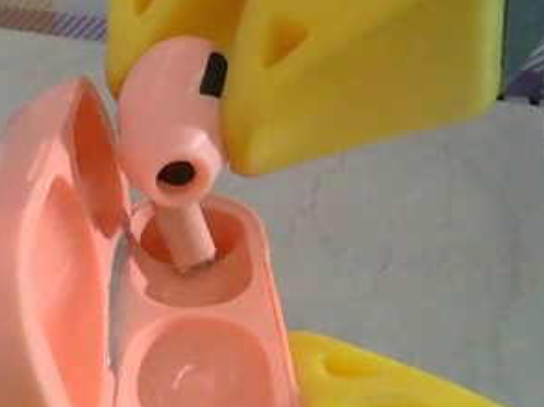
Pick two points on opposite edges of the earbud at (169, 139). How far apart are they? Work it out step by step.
Actual span ≈ 2.5 cm
Edges: (167, 242), (171, 39)
Apparent span = √((171 - 167)² + (242 - 39)²) = 203 px
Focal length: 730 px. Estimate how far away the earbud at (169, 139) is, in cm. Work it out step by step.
Depth = focal length · actual span / apparent span = 730 · 2.5 / 203 = 9.0 cm
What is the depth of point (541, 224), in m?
0.51
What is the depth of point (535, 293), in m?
0.46
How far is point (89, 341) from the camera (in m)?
0.07
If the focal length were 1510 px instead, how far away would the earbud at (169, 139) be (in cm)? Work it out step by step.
Depth = focal length · actual span / apparent span = 1510 · 2.5 / 203 = 18.6 cm
